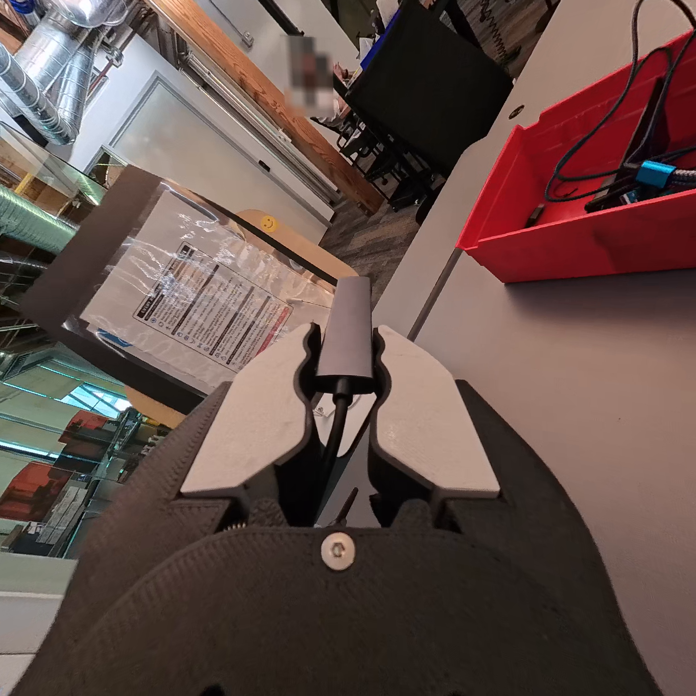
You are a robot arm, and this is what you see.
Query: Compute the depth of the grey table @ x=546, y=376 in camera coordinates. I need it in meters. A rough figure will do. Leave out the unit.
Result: 0.32
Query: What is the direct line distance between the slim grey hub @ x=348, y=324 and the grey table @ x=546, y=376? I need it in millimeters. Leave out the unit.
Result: 296
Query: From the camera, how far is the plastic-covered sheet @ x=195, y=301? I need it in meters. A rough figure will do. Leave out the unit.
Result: 0.42
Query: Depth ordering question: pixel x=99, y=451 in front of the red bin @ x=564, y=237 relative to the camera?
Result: nope
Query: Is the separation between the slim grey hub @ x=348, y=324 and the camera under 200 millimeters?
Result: yep
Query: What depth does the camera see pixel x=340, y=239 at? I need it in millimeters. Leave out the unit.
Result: 3574
